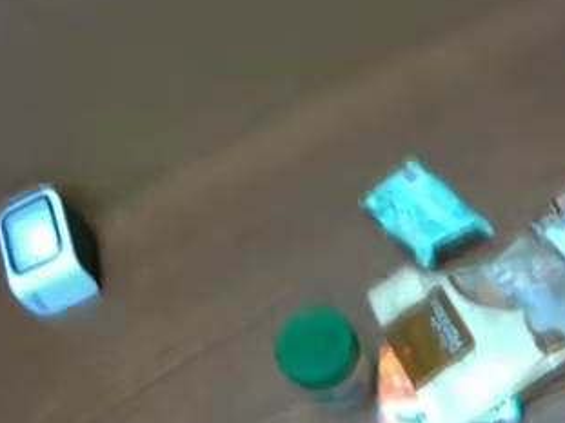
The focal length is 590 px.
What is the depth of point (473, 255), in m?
0.55
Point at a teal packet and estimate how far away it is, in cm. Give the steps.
Pixel: (418, 209)
Edges: (402, 242), (452, 192)
Size in pixels = √((452 - 402)² + (242 - 192)²) = 71 px
Actual size ≈ 6.9 cm
Distance = focal length · actual size / size in pixels = 590 · 6.9 / 71 = 57.3 cm
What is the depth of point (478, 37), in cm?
69.4
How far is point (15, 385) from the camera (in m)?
0.68
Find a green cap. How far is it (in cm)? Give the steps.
Pixel: (318, 345)
Edges: (289, 378), (347, 320)
Size in pixels = √((347 - 289)² + (378 - 320)²) = 82 px
Actual size ≈ 6.5 cm
Distance = focal length · actual size / size in pixels = 590 · 6.5 / 82 = 46.8 cm
